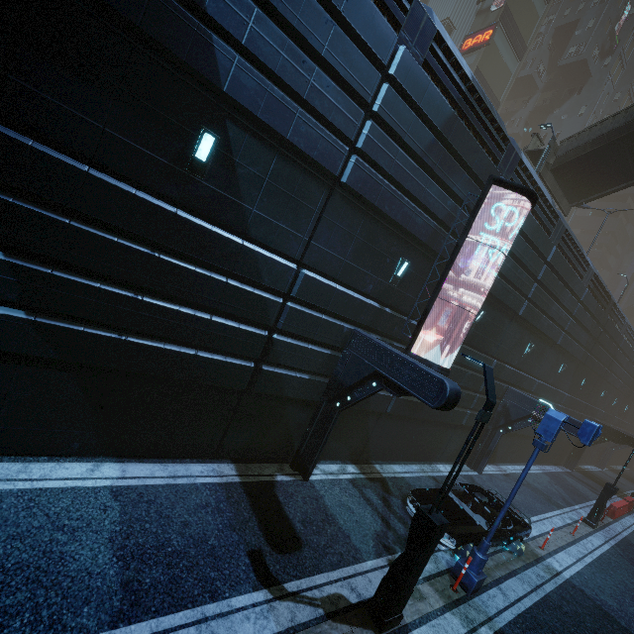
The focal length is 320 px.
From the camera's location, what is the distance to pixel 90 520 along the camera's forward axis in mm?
5898

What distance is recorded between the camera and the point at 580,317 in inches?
754

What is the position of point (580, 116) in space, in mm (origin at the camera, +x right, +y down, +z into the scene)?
(31813, -24264, 38344)

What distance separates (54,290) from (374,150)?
776 cm

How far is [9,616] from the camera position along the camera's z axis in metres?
4.24

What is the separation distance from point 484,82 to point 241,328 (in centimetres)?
3812

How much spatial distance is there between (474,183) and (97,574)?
1346 cm

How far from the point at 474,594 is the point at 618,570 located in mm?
10440

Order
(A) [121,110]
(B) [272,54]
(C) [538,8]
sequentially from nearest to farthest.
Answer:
1. (A) [121,110]
2. (B) [272,54]
3. (C) [538,8]

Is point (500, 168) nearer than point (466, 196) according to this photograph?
No

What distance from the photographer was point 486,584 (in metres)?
8.95

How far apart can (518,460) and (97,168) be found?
90.7ft

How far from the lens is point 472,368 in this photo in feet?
47.5

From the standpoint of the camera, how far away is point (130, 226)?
6.04 metres

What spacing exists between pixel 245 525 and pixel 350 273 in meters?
6.94

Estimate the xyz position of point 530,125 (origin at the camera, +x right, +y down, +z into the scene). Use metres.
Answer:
(30.01, -26.95, 44.56)

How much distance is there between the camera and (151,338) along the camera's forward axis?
702 centimetres

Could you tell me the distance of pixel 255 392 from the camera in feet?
29.5

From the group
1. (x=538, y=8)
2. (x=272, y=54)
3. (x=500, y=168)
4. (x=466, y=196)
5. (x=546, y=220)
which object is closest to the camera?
(x=272, y=54)

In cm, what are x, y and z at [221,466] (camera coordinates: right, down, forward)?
(-267, 417, 887)

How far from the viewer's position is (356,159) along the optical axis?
805 centimetres

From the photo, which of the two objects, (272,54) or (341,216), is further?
(341,216)

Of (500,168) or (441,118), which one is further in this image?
(500,168)
